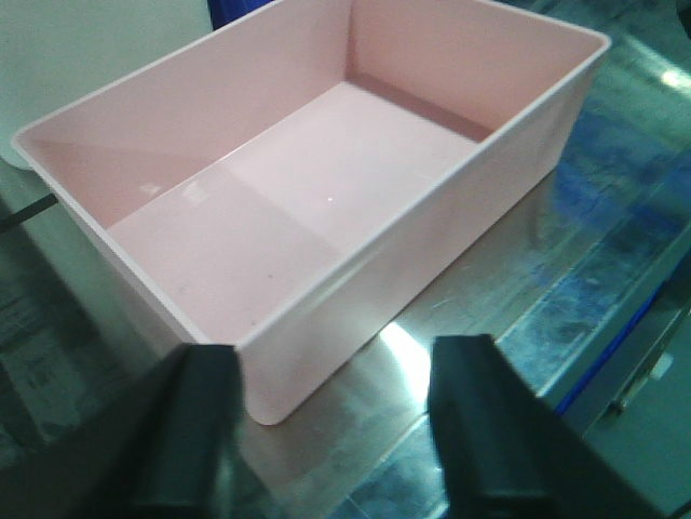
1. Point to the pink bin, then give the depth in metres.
(303, 216), 0.39 meters
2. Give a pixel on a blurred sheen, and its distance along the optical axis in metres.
(561, 271), 0.35 meters
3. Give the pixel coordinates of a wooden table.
not in view
